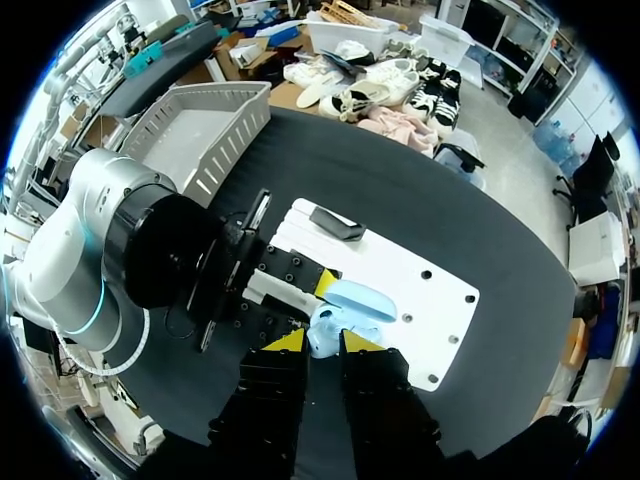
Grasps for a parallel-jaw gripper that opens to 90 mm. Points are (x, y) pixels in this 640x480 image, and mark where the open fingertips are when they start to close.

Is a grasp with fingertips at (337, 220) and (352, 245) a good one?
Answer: No

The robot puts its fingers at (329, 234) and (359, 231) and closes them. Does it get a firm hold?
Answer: No

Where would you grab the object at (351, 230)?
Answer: [[328, 243], [343, 216]]

